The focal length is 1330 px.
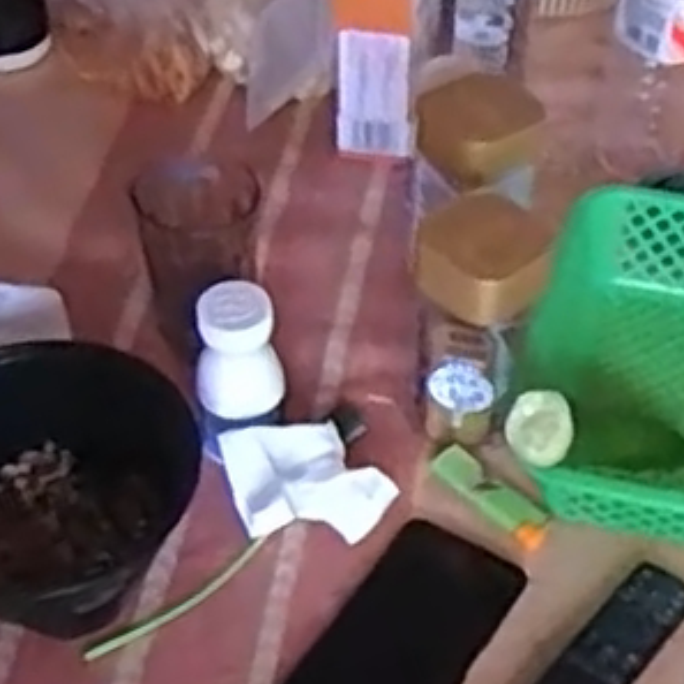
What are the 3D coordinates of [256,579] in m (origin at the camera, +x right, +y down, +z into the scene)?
(-0.046, 0.128, 0.710)

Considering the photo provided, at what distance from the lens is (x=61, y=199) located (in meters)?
0.926

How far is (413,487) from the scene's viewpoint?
75.3cm

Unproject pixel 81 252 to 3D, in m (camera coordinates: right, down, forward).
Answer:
(-0.170, -0.058, 0.883)

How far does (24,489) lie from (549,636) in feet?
0.971

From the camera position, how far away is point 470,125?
30.52 inches

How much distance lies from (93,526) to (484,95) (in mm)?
332

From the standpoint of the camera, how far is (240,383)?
2.418 feet

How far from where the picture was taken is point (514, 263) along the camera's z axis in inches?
26.93

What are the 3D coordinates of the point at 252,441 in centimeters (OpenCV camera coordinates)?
(-4.9, 5.4, 72.0)

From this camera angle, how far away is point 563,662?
0.660 m

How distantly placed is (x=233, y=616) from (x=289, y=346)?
0.647 ft

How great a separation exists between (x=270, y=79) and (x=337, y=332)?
24.2 centimetres

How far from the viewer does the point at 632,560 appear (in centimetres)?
71.7

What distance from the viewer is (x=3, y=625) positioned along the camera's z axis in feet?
2.225

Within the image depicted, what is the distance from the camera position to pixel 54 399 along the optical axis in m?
0.732

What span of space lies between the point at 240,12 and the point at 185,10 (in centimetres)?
4.1
